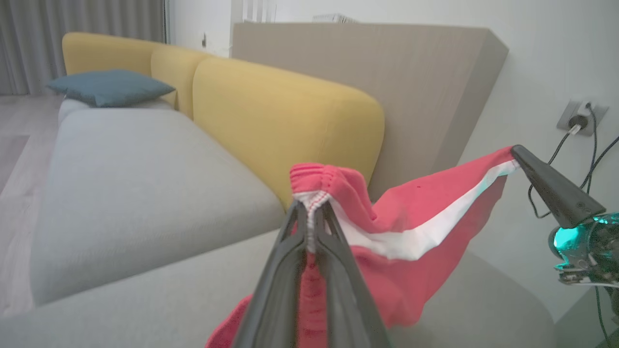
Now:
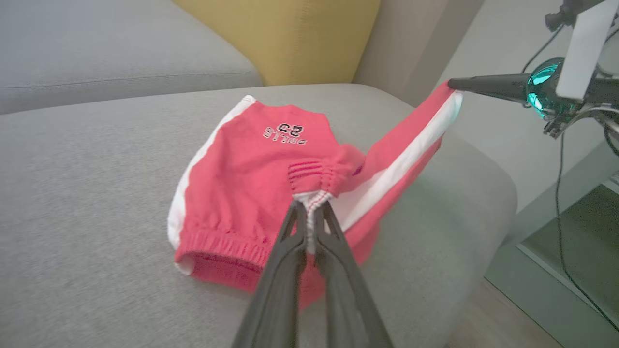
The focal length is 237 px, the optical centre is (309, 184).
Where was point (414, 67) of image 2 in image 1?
hidden
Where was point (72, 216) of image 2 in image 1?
out of view
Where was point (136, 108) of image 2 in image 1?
[177, 294]
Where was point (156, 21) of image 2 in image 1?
[191, 161]
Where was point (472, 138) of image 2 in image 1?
[493, 241]
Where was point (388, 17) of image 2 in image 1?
[392, 142]
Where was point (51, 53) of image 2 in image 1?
[102, 217]
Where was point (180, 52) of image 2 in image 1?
[212, 197]
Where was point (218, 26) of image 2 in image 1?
[243, 154]
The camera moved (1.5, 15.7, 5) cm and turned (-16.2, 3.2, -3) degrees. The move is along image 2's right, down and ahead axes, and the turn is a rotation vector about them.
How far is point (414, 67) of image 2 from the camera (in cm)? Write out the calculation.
In image 1: hidden, so can't triangulate
Estimated depth ≈ 69.2 cm
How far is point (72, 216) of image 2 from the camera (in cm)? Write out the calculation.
In image 1: out of view, so can't triangulate
Estimated depth ≈ 18.7 cm
